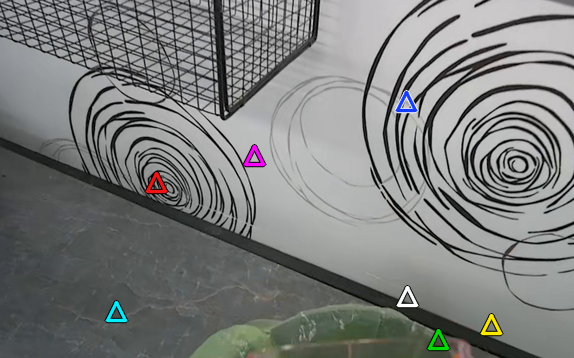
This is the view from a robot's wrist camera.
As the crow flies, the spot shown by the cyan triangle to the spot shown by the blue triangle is 415 mm.
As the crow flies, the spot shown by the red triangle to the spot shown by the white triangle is 420 mm.
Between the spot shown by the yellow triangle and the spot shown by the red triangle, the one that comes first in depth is the spot shown by the yellow triangle.
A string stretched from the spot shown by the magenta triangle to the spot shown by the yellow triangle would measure 387 mm.
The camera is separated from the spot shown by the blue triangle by 423 mm.
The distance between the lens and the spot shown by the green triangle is 85 mm.
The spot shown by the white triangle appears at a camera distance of 559 mm.
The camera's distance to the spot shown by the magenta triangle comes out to 567 mm.
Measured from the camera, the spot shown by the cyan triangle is 534 mm away.
